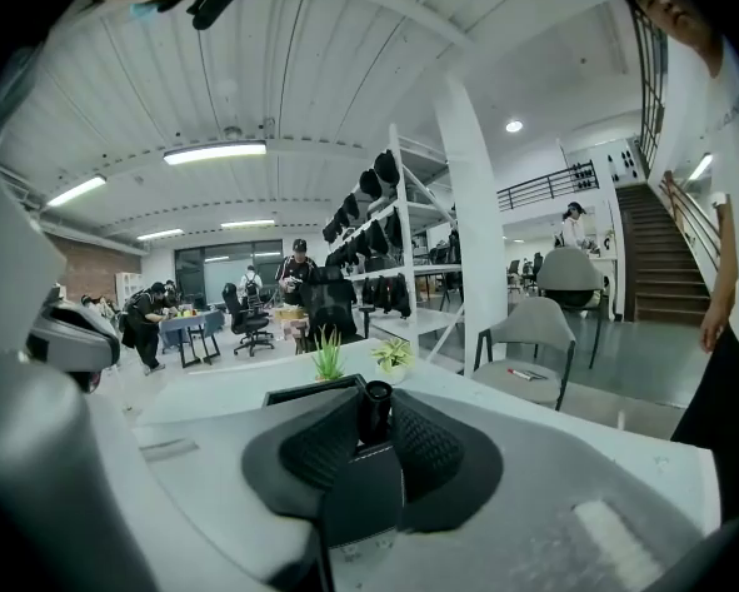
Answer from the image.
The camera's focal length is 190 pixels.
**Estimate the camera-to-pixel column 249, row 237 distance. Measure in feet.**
Approx. 14 ft.

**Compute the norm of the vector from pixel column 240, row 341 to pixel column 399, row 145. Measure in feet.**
Approx. 13 ft.

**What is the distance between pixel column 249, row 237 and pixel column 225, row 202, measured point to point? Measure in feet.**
Approx. 4 ft.

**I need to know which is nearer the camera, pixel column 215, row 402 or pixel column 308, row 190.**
Pixel column 215, row 402.

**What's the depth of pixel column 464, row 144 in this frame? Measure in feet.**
Approx. 3 ft.

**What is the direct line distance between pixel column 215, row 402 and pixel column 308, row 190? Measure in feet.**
Approx. 13 ft.

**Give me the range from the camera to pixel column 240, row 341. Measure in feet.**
Approx. 11 ft.

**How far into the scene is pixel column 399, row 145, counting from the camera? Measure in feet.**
Approx. 3 ft.

